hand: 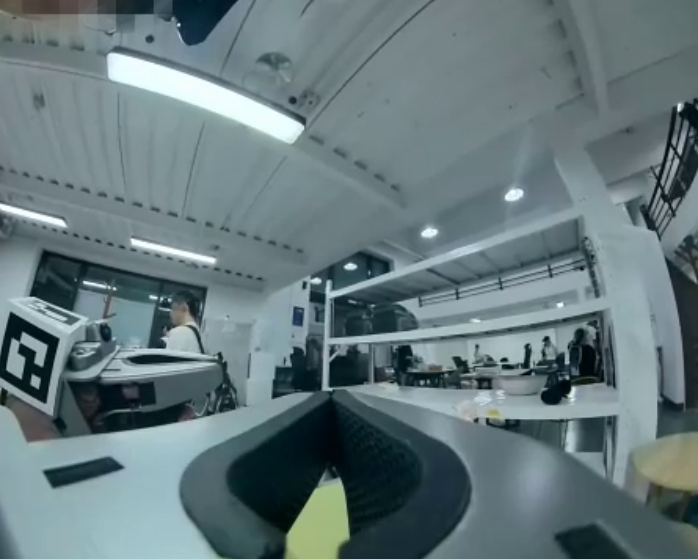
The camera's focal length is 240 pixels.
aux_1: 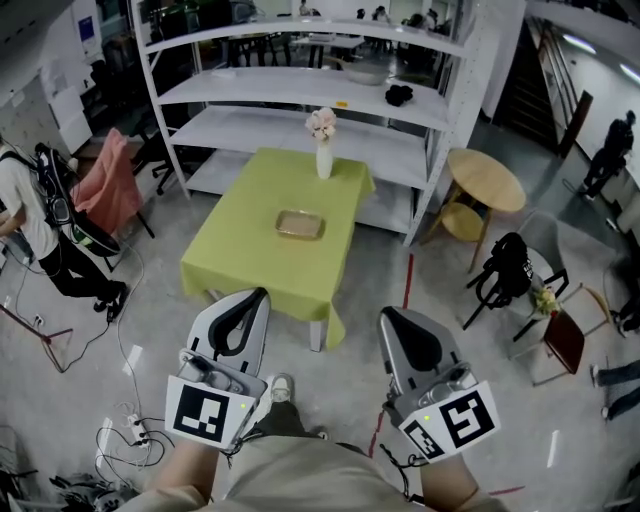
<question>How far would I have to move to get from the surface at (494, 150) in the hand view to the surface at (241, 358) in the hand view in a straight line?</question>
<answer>Best guess: 4.97 meters.</answer>
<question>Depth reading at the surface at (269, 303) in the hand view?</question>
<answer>Roughly 5.16 meters.</answer>
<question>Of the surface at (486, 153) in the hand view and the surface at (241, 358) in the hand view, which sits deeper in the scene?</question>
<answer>Looks like the surface at (241, 358) in the hand view.</answer>
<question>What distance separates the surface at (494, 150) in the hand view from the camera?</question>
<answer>Its depth is about 1.71 meters.</answer>
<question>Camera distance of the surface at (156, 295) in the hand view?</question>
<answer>I'd estimate 4.01 meters.</answer>
